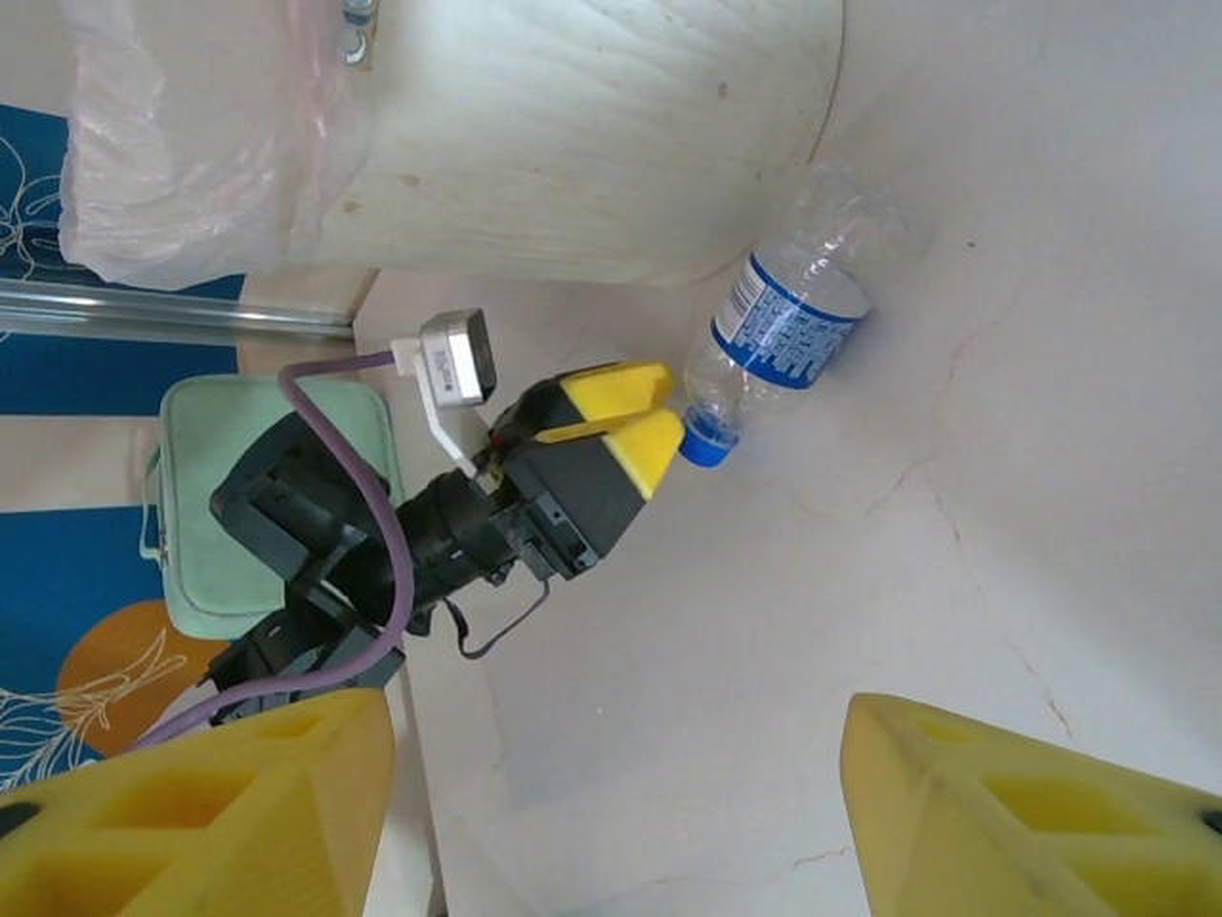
Give the 3D coordinates of the bottle relative to the camera origin, in inches, with the axis convention x forward, y left, z up. (12.4, -3.1, 2.5)
